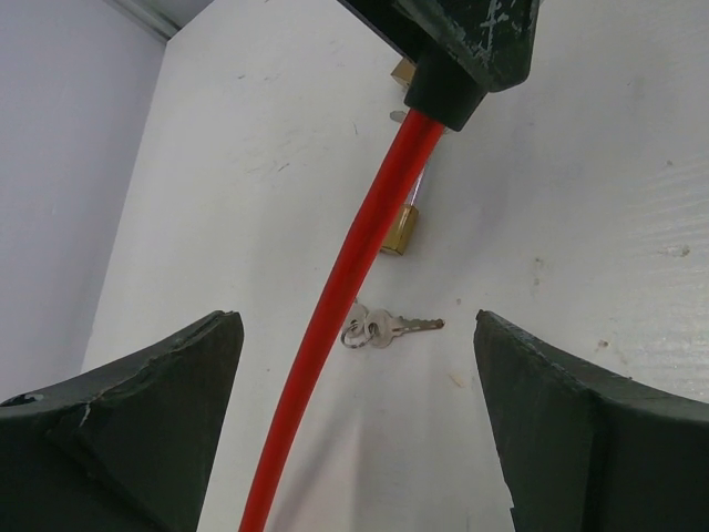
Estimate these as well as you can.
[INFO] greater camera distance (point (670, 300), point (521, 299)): point (521, 299)
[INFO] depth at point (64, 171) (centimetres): 49.5
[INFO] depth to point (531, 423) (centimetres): 10.1
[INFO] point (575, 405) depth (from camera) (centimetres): 8.0
